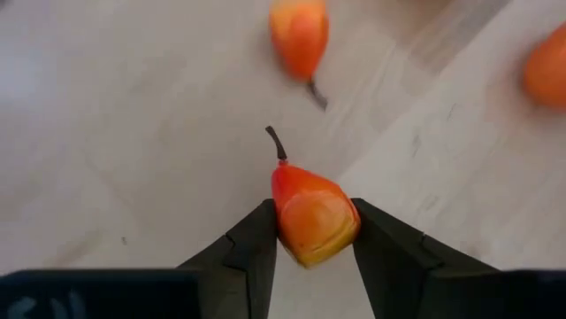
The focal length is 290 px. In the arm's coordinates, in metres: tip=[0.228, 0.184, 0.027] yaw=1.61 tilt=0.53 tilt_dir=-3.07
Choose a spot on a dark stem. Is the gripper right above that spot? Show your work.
Dark stem: at (281, 155)
Spot straight below the gripper: (311, 209)
Gap right in the image ~ -0.013 m
Gap up in the image ~ 0.027 m
Image right, in the arm's axes = (cos(yaw), sin(yaw)) = (cos(1.61), sin(1.61)) = (-0.039, 0.999)
Image up, in the arm's axes = (-sin(yaw), cos(yaw)) = (-0.999, -0.039)
Move = gap right * image right + gap up * image up = -0.013 * (-0.039, 0.999) + 0.027 * (-0.999, -0.039) = (-0.026, -0.014) m
Target = tip + move = (0.228, 0.184) + (-0.026, -0.014) = (0.202, 0.170) m
Length of the move = sqrt((-0.026)**2 + (-0.014)**2) = 0.030 m
Lined up (within 0.02 m)? 0.030 >= 0.02, so no
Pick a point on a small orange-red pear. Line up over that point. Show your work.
Small orange-red pear: at (317, 213)
Spot straight below the gripper: (311, 209)
Gap right in the image ~ 0.000 m
Gap up in the image ~ -0.001 m
Image right, in the arm's axes = (cos(yaw), sin(yaw)) = (cos(1.61), sin(1.61)) = (-0.039, 0.999)
Image up, in the arm's axes = (-sin(yaw), cos(yaw)) = (-0.999, -0.039)
Move = gap right * image right + gap up * image up = 0.000 * (-0.039, 0.999) + (-0.001) * (-0.999, -0.039) = (0.001, 0.000) m
Target = tip + move = (0.228, 0.184) + (0.001, 0.000) = (0.229, 0.184) m
Length of the move = sqrt(0.001**2 + 0.000**2) = 0.001 m
Lined up before the move (within 0.02 m)? 0.001 < 0.02, so yes
